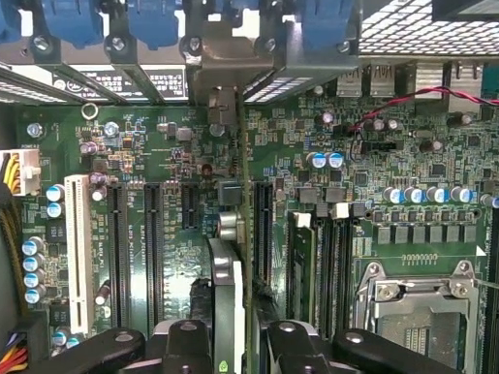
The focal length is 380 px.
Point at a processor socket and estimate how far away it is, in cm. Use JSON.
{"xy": [428, 314], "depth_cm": 22.8}
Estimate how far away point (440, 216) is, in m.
0.225
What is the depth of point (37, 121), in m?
0.210
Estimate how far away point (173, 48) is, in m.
0.105
